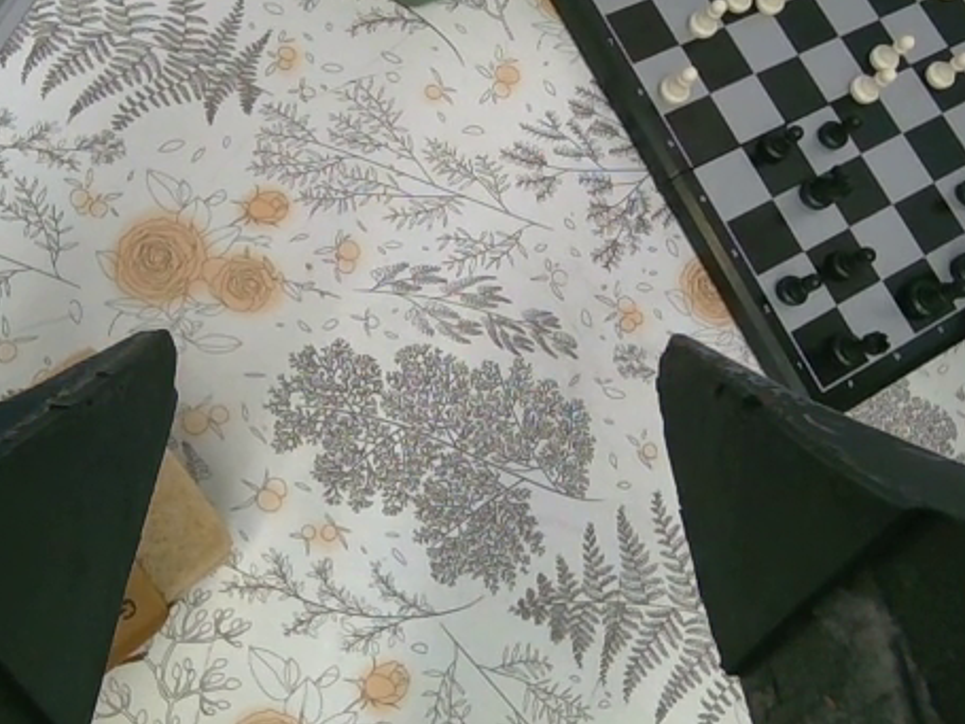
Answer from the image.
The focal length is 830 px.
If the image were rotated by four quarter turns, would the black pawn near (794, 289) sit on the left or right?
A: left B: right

B

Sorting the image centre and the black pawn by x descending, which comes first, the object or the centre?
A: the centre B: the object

B

